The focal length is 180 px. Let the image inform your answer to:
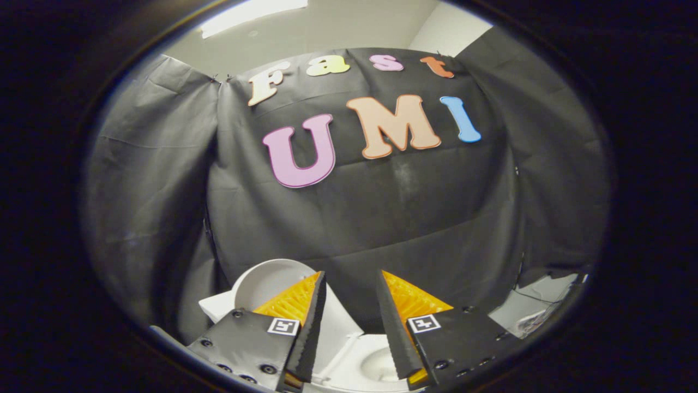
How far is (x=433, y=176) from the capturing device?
24.75 inches

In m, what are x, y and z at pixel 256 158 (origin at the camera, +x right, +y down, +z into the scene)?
(-0.389, -0.210, 0.619)

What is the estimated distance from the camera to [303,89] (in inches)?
23.97

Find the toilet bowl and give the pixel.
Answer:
(377,363)

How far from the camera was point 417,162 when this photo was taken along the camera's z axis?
24.63 inches

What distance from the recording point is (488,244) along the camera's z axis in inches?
24.83

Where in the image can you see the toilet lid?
[267, 281]

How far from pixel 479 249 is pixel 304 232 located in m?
0.742

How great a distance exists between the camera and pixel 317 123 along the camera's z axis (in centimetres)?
60.8

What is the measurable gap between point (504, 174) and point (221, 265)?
1.398m

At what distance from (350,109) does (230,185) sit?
0.592 metres

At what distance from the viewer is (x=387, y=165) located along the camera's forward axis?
0.620 meters

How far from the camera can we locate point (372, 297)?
0.598 meters

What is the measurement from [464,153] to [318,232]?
70.7 centimetres

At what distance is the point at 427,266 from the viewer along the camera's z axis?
0.615 meters

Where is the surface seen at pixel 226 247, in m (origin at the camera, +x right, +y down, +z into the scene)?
(-0.517, 0.204, 0.571)
